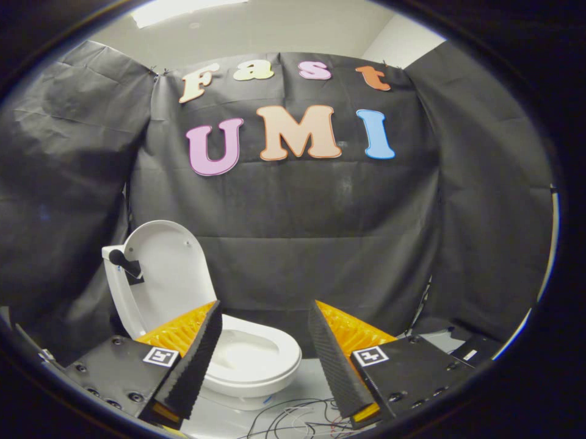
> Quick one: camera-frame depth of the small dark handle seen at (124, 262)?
34.9 centimetres
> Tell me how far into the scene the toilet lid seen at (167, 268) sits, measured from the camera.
52.0 centimetres
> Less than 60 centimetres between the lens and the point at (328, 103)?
No
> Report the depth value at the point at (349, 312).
80.2 centimetres
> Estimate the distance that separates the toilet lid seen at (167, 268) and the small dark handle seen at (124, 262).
18.2 centimetres
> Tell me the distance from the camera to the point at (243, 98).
76.2 centimetres
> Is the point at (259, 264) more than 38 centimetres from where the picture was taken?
Yes
